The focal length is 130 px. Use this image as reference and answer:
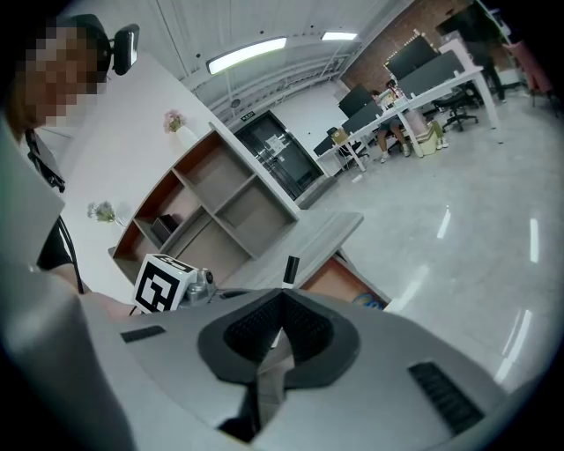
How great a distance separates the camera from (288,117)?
9.176ft

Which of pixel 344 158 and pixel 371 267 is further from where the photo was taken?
pixel 344 158

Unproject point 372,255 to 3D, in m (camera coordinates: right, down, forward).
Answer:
(0.662, 0.223, 0.852)

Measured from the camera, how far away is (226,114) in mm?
2188

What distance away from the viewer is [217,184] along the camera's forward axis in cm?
54.5

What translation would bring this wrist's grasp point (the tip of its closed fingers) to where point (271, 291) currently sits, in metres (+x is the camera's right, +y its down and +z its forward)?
(-0.001, -0.001, -0.009)

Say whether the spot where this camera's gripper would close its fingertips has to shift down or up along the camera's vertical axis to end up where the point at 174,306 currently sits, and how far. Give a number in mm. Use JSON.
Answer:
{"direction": "down", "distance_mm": 33}

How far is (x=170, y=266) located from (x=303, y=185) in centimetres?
331.4

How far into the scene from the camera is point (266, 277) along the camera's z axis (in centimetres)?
37.6

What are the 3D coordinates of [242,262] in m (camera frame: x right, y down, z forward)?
(-0.187, 0.186, 0.615)

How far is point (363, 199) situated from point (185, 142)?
1.76 m

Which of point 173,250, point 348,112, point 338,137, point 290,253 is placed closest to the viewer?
point 290,253

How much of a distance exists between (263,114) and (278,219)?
11.323 ft

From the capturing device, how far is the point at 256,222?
0.60m

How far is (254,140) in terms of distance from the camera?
2.87 m

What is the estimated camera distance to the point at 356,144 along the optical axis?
2599mm

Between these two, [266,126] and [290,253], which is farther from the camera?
[266,126]

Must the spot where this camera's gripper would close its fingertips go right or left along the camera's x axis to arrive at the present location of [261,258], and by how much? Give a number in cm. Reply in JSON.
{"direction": "left", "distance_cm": 7.4}

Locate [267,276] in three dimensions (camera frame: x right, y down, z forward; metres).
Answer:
(-0.042, 0.153, 0.379)

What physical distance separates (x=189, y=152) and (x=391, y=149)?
2.88m

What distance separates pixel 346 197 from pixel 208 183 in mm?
1858

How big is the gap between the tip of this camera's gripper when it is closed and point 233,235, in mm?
397

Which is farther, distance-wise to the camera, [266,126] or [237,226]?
[266,126]

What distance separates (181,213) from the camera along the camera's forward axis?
0.53 metres

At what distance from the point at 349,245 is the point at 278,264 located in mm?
924

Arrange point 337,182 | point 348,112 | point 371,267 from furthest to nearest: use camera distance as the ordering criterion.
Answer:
1. point 337,182
2. point 348,112
3. point 371,267

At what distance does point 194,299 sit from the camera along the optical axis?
125mm
